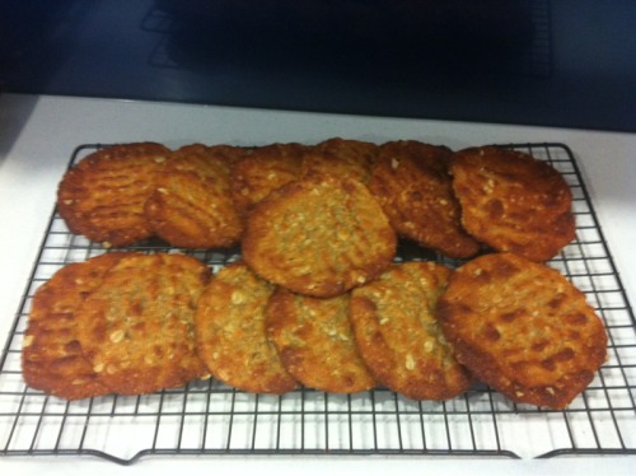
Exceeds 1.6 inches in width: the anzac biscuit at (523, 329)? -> yes
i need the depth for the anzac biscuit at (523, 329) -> Depth: 17.2 inches.
